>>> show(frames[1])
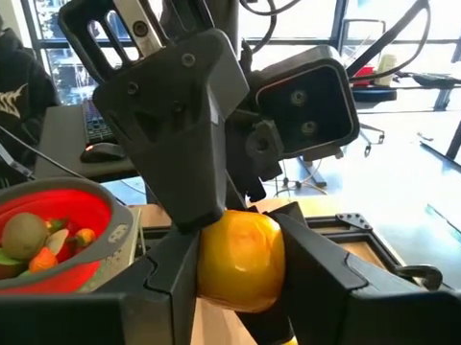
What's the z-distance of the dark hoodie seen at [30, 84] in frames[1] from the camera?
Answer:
128.7 cm
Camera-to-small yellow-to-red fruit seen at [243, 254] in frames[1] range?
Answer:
8.2 cm
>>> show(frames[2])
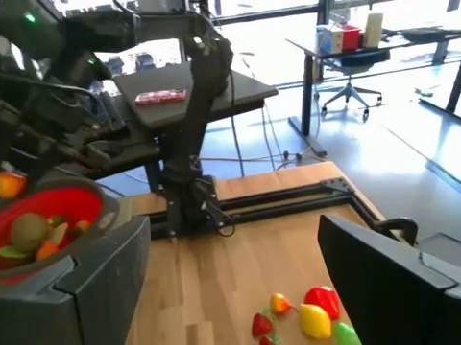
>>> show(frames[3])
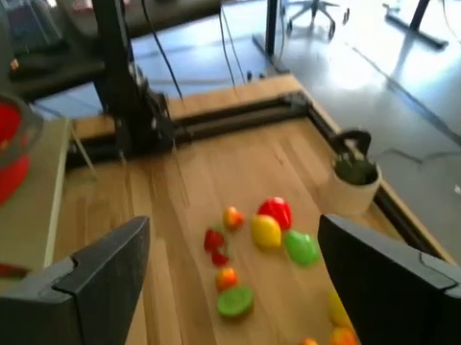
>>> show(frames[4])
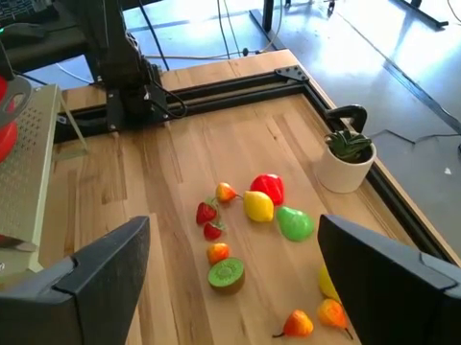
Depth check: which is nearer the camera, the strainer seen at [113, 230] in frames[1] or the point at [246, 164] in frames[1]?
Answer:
the point at [246, 164] in frames[1]
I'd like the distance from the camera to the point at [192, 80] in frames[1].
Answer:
11.9 cm
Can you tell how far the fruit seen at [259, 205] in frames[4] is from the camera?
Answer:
47.5 cm
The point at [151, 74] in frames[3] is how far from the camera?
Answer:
257.1 cm
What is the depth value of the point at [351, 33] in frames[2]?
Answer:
209.5 cm
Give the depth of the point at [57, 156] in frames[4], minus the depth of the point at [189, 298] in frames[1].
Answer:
50.6 cm
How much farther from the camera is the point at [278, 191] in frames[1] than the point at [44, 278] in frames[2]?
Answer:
233.4 cm
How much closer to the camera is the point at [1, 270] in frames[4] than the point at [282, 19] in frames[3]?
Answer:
273.1 cm
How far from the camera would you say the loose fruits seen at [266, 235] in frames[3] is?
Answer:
47.6 cm
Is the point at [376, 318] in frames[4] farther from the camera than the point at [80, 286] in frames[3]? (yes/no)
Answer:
yes
